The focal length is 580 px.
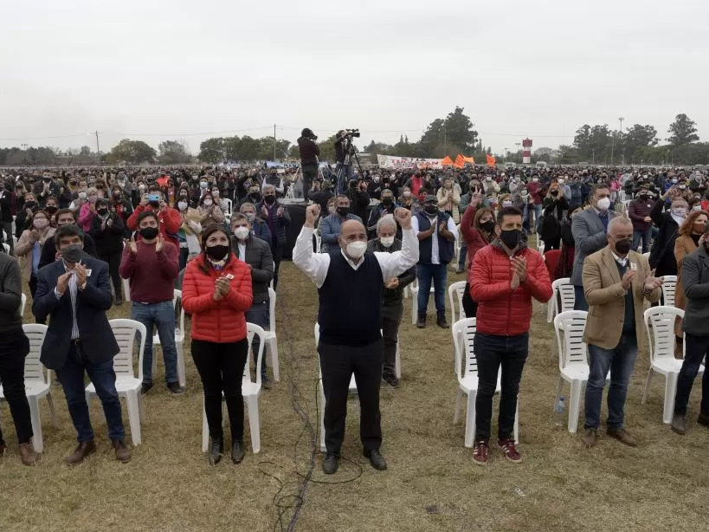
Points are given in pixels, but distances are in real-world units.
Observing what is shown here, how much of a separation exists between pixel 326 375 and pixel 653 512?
2.38 meters

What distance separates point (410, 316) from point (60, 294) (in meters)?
5.39

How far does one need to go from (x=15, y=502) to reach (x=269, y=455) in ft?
5.84

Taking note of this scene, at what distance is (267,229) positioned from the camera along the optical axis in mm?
7118

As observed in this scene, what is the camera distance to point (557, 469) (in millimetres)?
4386

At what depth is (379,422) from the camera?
14.8 ft

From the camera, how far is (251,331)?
17.1 ft

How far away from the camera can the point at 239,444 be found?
4559 millimetres

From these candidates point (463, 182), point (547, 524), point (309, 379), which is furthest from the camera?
point (463, 182)

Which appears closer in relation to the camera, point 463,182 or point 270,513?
point 270,513

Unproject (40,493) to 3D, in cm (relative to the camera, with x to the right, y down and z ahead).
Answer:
(-222, 160, 408)

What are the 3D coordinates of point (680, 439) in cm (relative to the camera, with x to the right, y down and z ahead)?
(276, 147, 486)

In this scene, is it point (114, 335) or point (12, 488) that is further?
point (114, 335)

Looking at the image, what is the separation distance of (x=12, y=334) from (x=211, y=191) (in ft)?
33.8

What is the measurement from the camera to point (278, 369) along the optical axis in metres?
6.31

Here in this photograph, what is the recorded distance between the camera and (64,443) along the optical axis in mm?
4833

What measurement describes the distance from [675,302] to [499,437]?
2.59 metres

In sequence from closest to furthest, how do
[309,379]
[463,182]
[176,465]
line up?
[176,465] < [309,379] < [463,182]

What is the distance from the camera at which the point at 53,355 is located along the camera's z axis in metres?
4.24

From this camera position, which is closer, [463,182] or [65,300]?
[65,300]

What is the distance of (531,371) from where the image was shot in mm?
6457

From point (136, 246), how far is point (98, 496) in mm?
2475

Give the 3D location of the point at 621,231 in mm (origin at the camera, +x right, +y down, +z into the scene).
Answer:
(2053, -263, 4422)
